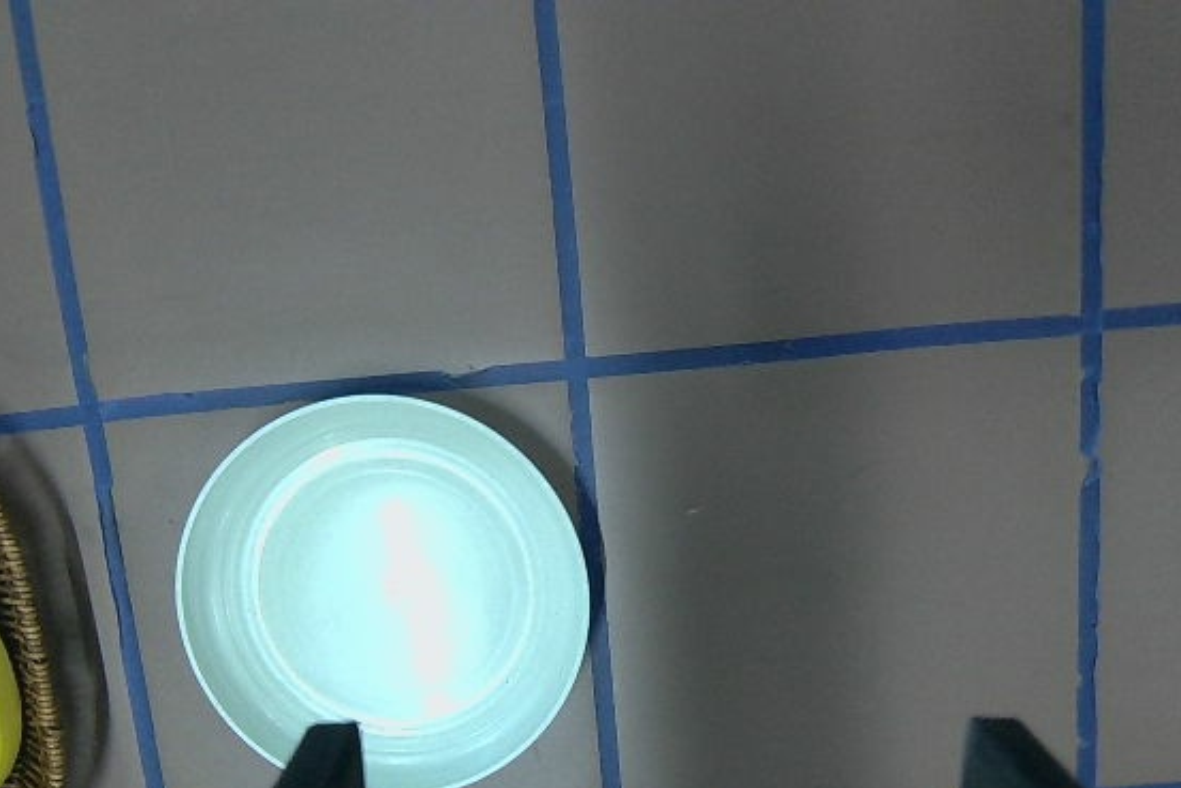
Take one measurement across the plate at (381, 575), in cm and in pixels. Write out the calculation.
Physical size ≈ 19.4 cm
Opposite edges: (187, 529), (581, 657)
Apparent size = √((581 − 187)² + (657 − 529)²) = 414 px
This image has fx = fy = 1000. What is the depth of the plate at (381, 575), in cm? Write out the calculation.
Depth = focal length × physical size ÷ apparent size = 1000 × 19.4 ÷ 414 = 46.9 cm
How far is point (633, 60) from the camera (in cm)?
44.0
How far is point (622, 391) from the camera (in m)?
0.469
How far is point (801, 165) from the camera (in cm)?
44.7
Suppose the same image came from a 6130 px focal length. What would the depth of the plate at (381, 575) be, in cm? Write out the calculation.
Depth = focal length × physical size ÷ apparent size = 6130 × 19.4 ÷ 414 = 287.3 cm
